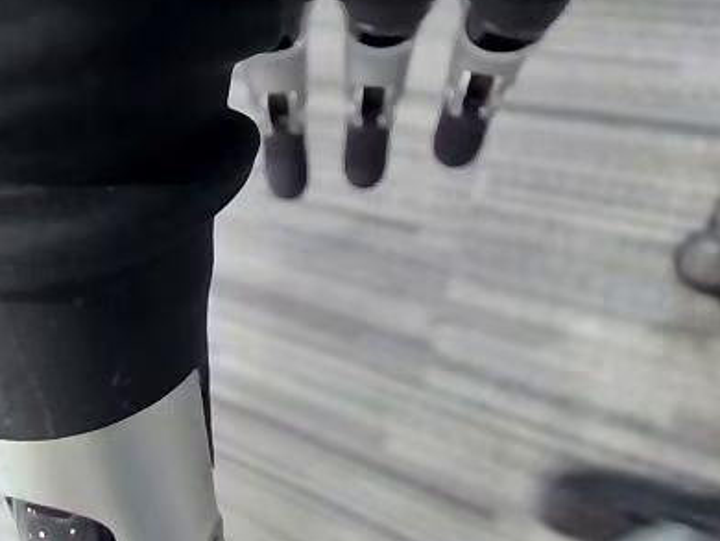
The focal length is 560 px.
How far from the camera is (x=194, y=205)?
0.203 ft

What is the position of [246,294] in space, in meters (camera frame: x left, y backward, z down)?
(0.153, -0.750, 0.032)

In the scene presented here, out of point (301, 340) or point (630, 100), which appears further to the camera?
point (301, 340)

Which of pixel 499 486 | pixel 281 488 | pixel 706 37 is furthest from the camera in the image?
pixel 281 488

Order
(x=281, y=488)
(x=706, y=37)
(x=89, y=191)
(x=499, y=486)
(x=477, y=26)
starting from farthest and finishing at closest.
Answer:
1. (x=281, y=488)
2. (x=499, y=486)
3. (x=706, y=37)
4. (x=477, y=26)
5. (x=89, y=191)

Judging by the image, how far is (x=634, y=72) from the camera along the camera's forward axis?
0.532 meters

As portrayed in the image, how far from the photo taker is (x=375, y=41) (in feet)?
0.407

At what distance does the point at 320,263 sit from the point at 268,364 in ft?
0.519

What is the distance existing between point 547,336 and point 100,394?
1.861ft

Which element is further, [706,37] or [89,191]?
[706,37]

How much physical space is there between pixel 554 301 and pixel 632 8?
0.970 feet

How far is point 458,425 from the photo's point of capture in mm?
632

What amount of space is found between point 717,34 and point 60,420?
24.19 inches

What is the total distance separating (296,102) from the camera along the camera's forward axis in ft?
0.517

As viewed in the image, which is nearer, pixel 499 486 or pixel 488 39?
pixel 488 39

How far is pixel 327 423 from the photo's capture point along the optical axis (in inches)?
27.86

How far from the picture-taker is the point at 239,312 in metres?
0.759

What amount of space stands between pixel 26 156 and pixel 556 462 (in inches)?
24.46

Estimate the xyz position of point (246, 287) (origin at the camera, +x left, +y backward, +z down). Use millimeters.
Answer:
(153, -750, 22)

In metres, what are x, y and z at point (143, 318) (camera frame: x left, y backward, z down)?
(0.025, -0.064, 0.005)

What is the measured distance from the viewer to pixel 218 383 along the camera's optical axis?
0.782 meters

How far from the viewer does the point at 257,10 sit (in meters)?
0.058

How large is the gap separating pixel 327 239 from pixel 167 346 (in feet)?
2.043
